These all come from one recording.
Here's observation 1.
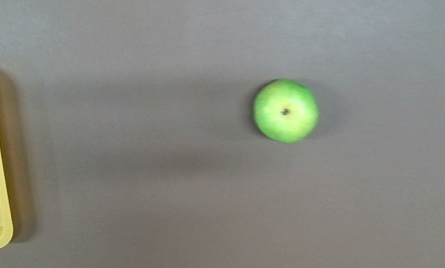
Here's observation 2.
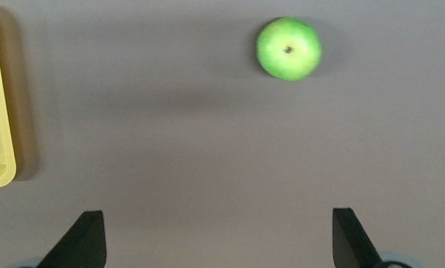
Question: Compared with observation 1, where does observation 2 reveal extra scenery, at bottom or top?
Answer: bottom

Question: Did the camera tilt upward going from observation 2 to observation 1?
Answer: yes

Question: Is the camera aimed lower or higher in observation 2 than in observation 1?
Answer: lower

